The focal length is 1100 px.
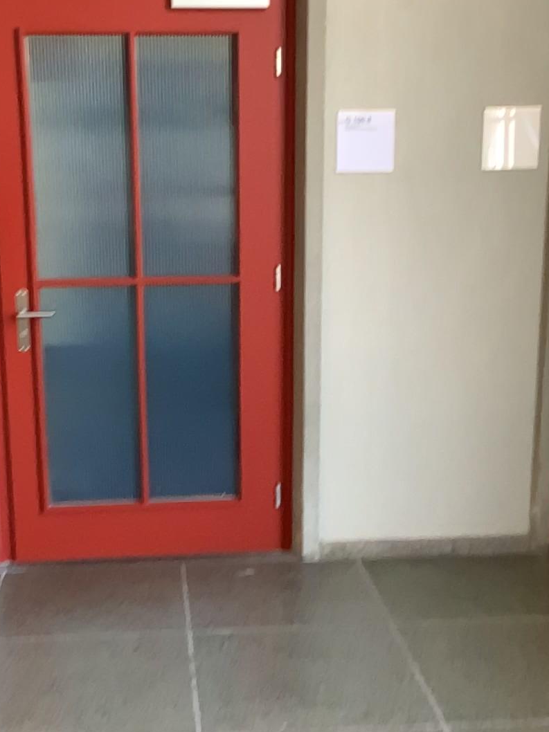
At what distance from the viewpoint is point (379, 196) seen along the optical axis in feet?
13.5

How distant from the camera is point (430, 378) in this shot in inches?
168

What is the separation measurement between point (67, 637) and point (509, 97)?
2482 mm

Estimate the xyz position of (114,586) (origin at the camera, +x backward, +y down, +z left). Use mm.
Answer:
(-4065, 820, 596)

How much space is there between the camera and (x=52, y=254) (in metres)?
4.08

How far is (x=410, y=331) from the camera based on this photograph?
4228 mm

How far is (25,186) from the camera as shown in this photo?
4013mm

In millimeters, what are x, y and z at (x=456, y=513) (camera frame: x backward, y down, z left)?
(-4406, 588, -725)

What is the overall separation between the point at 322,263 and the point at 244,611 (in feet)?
4.26

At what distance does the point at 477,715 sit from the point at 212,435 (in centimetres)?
160

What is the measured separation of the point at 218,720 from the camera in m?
3.08

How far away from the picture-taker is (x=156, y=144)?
4.06 metres

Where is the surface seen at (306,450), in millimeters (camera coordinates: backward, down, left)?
(-4246, 328, -122)

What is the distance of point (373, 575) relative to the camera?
4194mm

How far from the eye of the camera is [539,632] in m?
3.68
